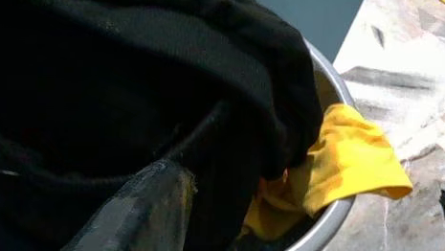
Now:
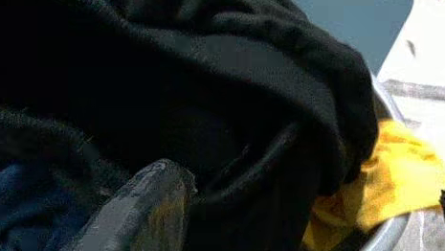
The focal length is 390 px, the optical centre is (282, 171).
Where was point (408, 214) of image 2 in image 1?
[353, 196]
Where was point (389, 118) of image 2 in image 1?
[341, 102]
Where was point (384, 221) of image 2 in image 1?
[329, 204]
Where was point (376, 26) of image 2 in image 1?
[332, 9]
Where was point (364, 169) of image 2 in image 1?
[310, 152]
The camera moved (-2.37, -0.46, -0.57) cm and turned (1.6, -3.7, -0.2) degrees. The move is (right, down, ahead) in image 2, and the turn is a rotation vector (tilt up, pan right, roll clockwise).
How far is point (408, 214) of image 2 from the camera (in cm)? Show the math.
Same point in image 1: (353, 196)
Lens distortion: small
Corrected for the turn = (353, 196) rotated by (-1.6, 3.7, 0.2) degrees = (379, 208)
Shift in x = 379 - 408 = -29 px
Pixels from centre = 379 - 282 = 97 px
Depth = (focal length * move right - pixels from centre * move ahead) / shift = (390 * (-2.37) - 97 * (-0.57)) / (-29) = (-924.3 - (-55.29)) / (-29) = -869.01 / (-29) = 30.0 cm
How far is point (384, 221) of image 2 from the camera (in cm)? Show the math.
Same point in image 1: (329, 204)
Lens distortion: small
Corrected for the turn = (329, 204) rotated by (-1.6, 3.7, 0.2) degrees = (355, 216)
Shift in x = 355 - 384 = -29 px
Pixels from centre = 355 - 282 = 73 px
Depth = (focal length * move right - pixels from centre * move ahead) / shift = (390 * (-2.37) - 73 * (-0.57)) / (-29) = (-924.3 - (-41.61)) / (-29) = -882.69 / (-29) = 30.4 cm
